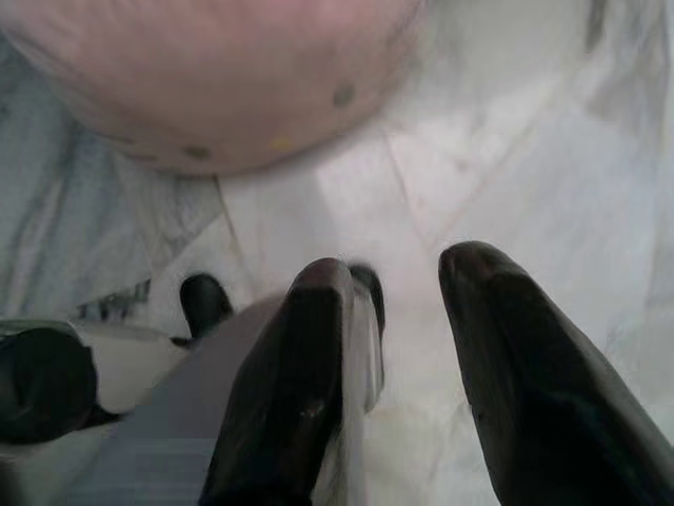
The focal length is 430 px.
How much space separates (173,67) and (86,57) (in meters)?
0.071

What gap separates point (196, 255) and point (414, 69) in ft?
1.417

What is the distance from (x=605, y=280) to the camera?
0.612 meters

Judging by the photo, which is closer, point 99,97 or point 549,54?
point 99,97

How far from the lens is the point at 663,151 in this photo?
24.00 inches

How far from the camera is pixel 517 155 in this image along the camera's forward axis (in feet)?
2.038

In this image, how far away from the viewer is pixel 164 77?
1.315 ft

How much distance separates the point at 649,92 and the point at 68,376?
78.6 cm

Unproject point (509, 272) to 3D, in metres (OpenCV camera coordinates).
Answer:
(0.031, 0.005, 0.077)

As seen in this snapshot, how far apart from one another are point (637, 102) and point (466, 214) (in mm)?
293

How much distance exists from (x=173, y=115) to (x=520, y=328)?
1.506 ft

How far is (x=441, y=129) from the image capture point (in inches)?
24.89

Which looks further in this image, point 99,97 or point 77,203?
point 77,203

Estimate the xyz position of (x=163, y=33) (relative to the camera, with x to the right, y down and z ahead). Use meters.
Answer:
(-0.146, -0.180, 0.360)

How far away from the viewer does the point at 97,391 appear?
1.119ft

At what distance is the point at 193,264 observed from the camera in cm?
66.0

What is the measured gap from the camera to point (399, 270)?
0.630m

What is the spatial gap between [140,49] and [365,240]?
382mm

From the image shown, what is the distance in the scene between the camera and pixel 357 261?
25.07 inches

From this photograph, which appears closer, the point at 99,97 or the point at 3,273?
the point at 99,97

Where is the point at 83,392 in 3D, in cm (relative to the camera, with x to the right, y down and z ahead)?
(-19.5, 11.4, 32.7)
